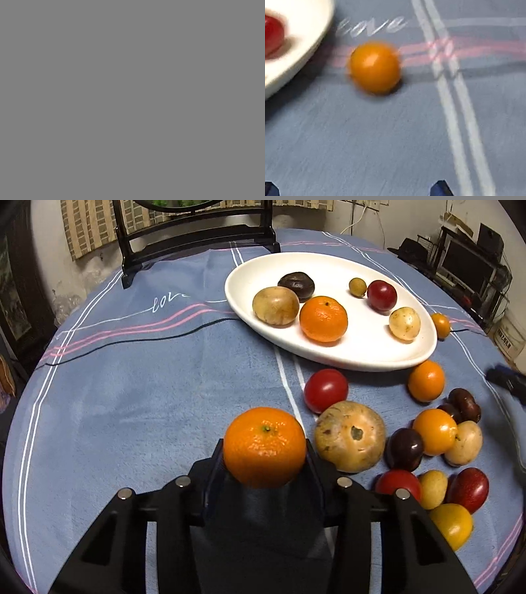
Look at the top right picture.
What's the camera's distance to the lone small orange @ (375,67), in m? 0.193 metres.
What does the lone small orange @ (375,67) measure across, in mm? 38 millimetres.
